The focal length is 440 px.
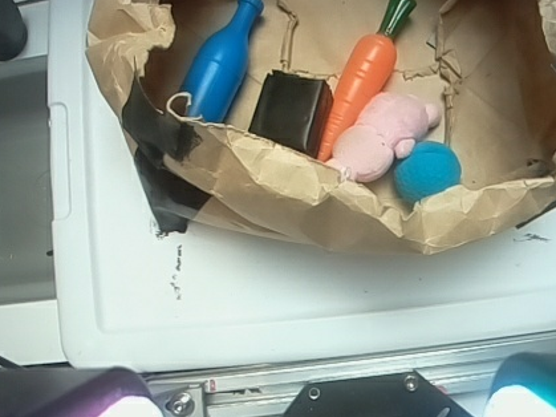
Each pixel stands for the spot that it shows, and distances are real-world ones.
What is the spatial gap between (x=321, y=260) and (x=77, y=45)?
9.21 inches

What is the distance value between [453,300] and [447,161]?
0.090 m

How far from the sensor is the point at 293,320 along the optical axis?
28.1cm

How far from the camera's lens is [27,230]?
1.035 ft

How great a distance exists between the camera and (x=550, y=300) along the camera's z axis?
0.872 feet

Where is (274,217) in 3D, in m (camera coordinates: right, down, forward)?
(-0.002, 0.004, 0.198)

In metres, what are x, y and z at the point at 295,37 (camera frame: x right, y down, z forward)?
(0.012, -0.118, 0.307)

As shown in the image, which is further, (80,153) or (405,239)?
(80,153)

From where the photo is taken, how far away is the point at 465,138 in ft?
0.944

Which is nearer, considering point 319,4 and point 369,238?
point 369,238

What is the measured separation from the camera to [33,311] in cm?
30.5

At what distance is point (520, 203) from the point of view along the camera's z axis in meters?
0.180

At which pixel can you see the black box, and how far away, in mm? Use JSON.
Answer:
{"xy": [292, 109], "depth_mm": 276}

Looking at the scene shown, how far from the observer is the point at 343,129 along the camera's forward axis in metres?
0.285

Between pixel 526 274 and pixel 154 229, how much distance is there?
248mm

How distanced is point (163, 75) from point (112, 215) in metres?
0.103

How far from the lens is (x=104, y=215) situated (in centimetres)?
30.5
